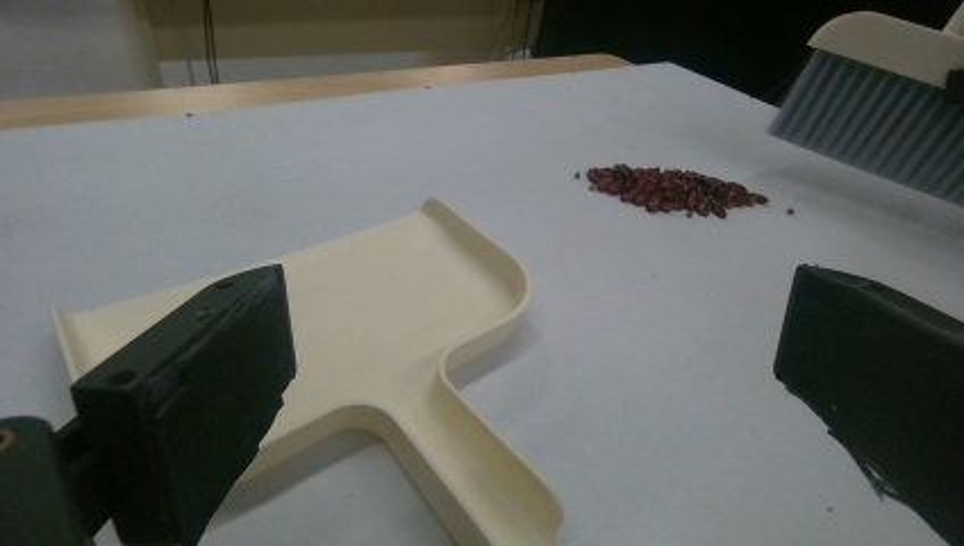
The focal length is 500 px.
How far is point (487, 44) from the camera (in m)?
1.708
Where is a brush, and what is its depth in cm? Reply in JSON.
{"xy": [871, 110], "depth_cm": 35.9}
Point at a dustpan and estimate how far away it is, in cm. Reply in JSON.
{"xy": [410, 292], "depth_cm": 23.5}
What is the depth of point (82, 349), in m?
0.177
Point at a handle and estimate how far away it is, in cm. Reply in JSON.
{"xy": [496, 506], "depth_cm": 16.2}
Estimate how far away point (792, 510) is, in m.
0.178
